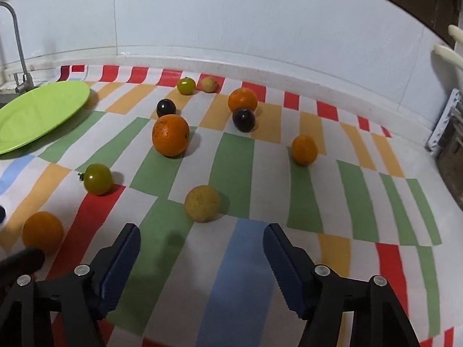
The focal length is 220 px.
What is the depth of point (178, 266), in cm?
14.1
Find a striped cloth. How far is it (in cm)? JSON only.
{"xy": [201, 313], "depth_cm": 11.7}
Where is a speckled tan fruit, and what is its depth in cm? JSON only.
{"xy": [203, 199], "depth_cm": 16.0}
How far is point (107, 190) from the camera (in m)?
0.18
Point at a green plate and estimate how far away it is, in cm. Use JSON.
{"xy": [43, 108], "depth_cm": 29.5}
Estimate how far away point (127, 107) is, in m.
0.30
